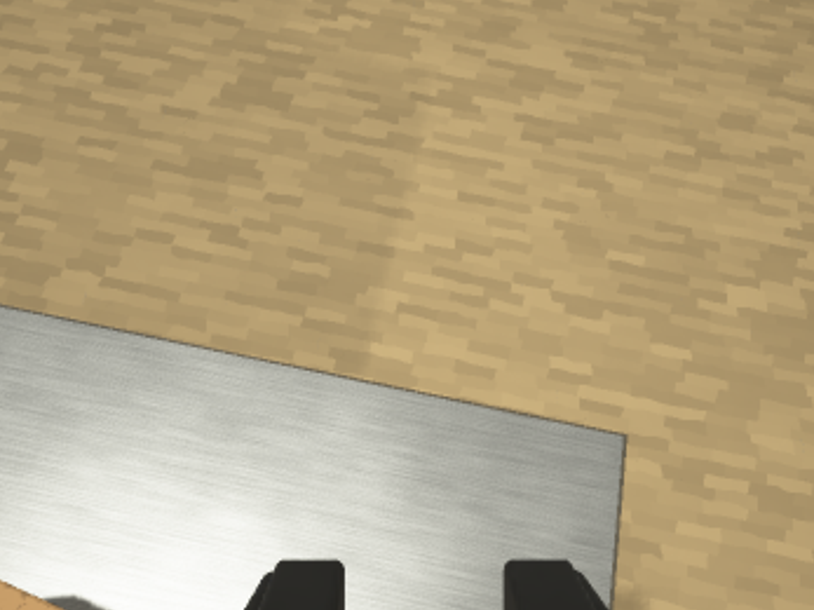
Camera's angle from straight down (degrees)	27°
